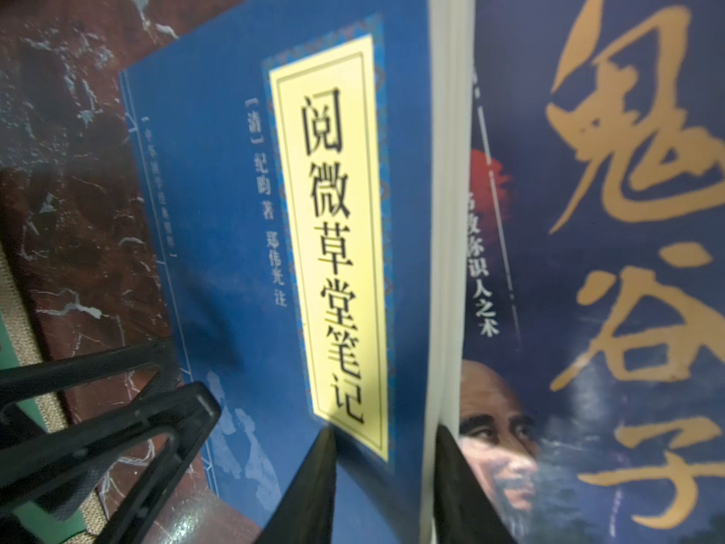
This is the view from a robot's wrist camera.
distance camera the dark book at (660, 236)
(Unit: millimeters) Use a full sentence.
The dark book at (660, 236) lies at roughly 65 millimetres from the camera.
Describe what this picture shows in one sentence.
Two blue books with Chinese titles lie on a reddish-brown marbled surface, with black gripper parts reaching in from the left and bottom of the view.
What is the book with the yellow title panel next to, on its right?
It is next to a dark blue book with large gold Chinese characters on its cover.
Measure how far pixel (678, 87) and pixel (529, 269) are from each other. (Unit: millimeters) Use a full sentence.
From pixel (678, 87) to pixel (529, 269) it is 45 millimetres.
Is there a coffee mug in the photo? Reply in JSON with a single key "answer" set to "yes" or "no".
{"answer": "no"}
